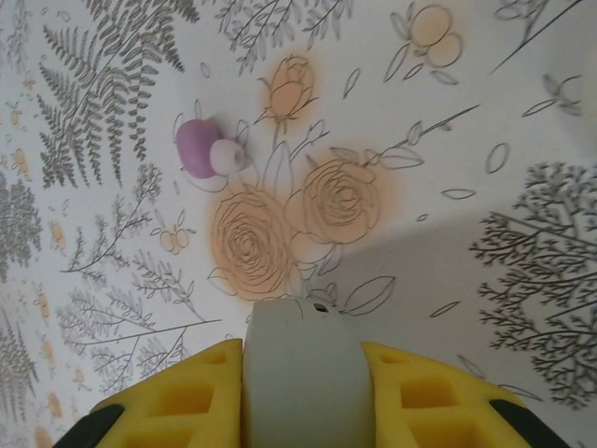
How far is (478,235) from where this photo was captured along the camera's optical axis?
93mm

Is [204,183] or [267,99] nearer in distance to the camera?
[267,99]

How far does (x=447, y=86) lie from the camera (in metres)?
0.092

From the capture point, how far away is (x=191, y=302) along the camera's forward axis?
160 millimetres

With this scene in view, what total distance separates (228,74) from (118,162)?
0.080 meters

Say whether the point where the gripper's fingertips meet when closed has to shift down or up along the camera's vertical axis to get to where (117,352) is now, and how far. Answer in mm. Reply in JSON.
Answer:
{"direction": "down", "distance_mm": 36}

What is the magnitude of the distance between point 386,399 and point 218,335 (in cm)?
9.9

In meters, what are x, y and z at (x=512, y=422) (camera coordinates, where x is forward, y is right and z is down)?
(0.060, 0.035, 0.033)

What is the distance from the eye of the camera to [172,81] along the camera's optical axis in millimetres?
146

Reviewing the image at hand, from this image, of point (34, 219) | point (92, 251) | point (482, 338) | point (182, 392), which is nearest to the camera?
point (182, 392)

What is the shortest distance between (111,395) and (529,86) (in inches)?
4.29

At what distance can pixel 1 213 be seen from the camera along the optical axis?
26.4 cm

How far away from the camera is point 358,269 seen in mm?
113

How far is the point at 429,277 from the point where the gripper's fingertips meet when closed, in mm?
41

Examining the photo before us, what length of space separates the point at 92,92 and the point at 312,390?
178 mm

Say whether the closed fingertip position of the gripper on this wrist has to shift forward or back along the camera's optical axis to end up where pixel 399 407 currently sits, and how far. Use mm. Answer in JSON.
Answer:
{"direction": "back", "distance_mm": 28}

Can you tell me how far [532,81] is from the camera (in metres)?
0.082

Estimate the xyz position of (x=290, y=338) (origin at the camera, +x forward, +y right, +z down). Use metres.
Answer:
(0.082, -0.002, 0.026)

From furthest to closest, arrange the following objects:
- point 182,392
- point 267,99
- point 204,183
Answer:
point 204,183
point 267,99
point 182,392

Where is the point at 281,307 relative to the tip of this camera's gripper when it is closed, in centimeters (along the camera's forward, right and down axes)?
(0.3, -0.6, -1.3)

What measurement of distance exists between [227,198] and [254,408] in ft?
0.281

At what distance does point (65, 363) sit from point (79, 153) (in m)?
0.146

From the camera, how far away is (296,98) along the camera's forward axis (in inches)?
4.58

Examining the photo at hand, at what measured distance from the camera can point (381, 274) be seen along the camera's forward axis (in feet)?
0.358

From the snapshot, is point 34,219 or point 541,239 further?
point 34,219

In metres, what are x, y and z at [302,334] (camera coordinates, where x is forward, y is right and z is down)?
(0.083, 0.000, 0.025)
